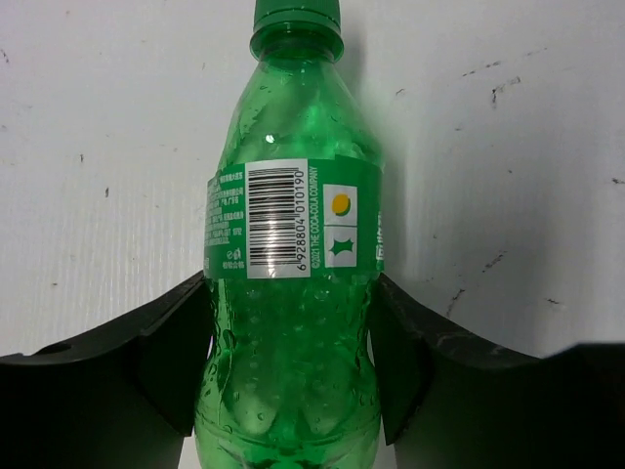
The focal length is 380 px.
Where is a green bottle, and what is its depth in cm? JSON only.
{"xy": [287, 398], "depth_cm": 10.0}
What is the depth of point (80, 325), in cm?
17.7
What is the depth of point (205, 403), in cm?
11.0
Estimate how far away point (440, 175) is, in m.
0.152
